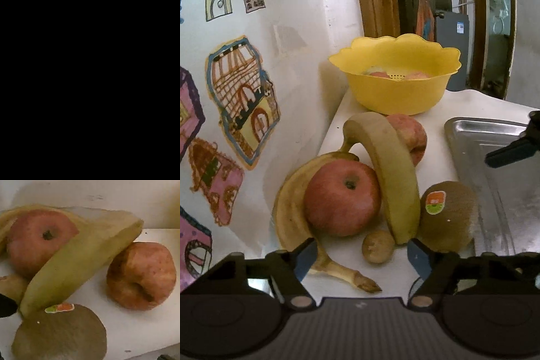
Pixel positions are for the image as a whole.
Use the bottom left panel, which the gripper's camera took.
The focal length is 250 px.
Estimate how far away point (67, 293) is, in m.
0.188
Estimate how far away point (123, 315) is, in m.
0.235
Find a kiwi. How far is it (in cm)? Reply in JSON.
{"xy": [60, 340], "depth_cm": 15.8}
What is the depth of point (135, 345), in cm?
21.6
